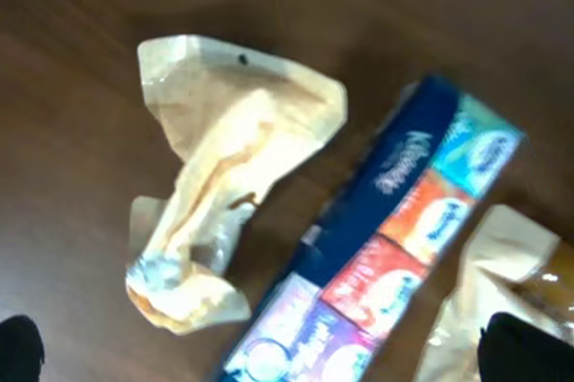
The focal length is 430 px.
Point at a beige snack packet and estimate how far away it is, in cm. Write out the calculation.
Location: (248, 109)
Opposite edges: (228, 320), (244, 47)
Apparent size = sqrt((244 - 228)^2 + (320 - 47)^2) = 273 px
True size ≈ 17.6 cm
Distance from the camera = focal length * true size / apparent size = 430 * 17.6 / 273 = 27.7 cm
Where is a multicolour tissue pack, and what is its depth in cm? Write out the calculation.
Location: (376, 239)
Opposite edges: (304, 238), (405, 306)
Apparent size = sqrt((405 - 304)^2 + (306 - 238)^2) = 122 px
True size ≈ 7.6 cm
Distance from the camera = focal length * true size / apparent size = 430 * 7.6 / 122 = 26.8 cm
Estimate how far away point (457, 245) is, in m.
0.326
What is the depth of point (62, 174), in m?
0.311
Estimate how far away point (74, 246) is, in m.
0.310
